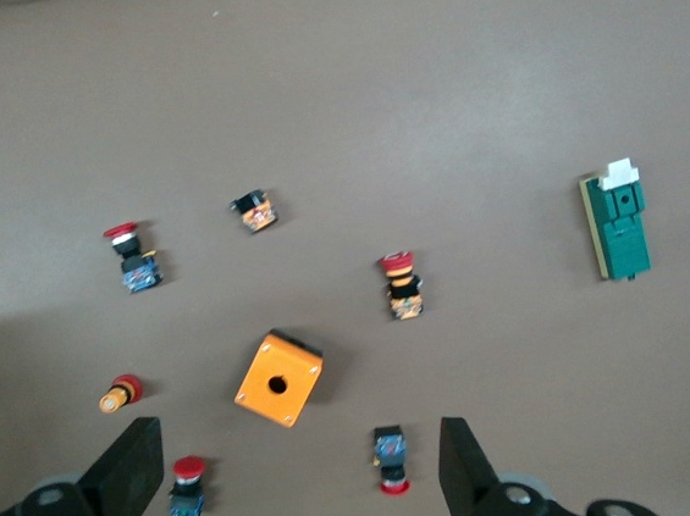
range to the cube @ (277,378): 20.7 inches
range to the spot at pixel (232,390): 23.0 inches
range to the spot at pixel (257,234): 22.2 inches
range to the spot at pixel (574,464): 23.4 inches
range to the spot at pixel (88,126): 21.7 inches
range to the spot at pixel (667,234): 22.1 inches
the spot at pixel (246,415) z distance from camera: 23.2 inches
